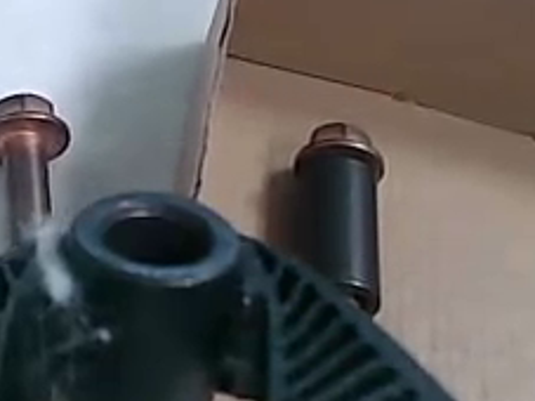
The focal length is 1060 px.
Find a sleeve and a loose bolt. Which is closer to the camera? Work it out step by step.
Sleeve: at (137, 364), depth ~ 12.1 cm
Loose bolt: at (27, 156), depth ~ 28.6 cm
Compare the depths: 12.1 < 28.6
Answer: sleeve
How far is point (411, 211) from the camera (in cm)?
32.5
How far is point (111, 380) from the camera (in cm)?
12.2
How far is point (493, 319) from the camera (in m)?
0.305
